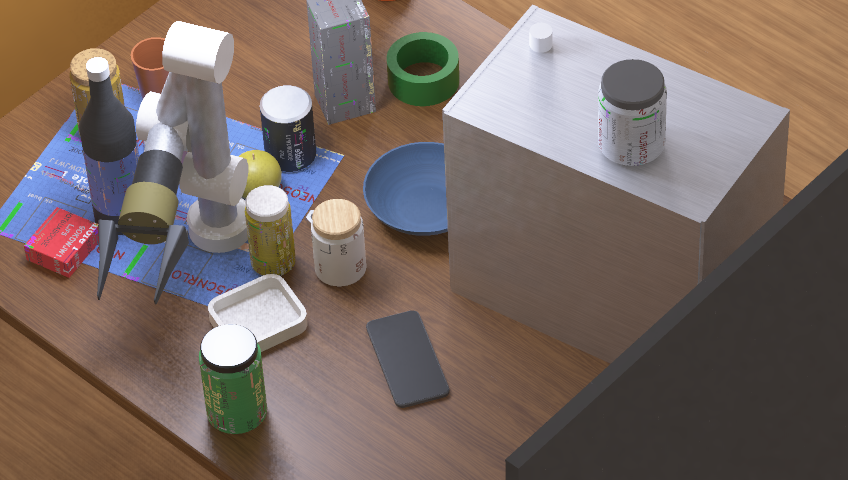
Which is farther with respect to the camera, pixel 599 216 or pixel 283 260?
pixel 283 260

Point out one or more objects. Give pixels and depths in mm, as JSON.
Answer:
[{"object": "bottle", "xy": [107, 144], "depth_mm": 4286}, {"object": "box", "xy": [341, 58], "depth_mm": 4465}]

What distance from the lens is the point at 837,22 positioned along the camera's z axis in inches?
218.94

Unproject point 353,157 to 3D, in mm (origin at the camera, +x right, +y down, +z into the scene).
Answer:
(-101, -119, 4509)

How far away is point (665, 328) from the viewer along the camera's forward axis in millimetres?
3664

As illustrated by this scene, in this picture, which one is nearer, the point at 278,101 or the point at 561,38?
the point at 561,38

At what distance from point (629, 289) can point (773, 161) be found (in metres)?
0.251

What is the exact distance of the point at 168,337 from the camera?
429.6 centimetres

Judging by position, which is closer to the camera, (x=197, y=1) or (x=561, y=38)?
(x=561, y=38)

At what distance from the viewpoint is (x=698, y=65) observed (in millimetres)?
5502

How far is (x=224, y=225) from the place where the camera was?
4378mm

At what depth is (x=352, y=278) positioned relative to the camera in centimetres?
433.4

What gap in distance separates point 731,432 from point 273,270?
73.5cm

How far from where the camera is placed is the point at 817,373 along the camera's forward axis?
4088 millimetres

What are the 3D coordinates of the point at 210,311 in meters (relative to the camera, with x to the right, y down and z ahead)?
(-0.292, 0.098, 4.293)

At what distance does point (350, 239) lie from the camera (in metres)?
4.278

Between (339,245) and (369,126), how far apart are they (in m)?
0.325

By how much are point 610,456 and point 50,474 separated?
58.38 inches
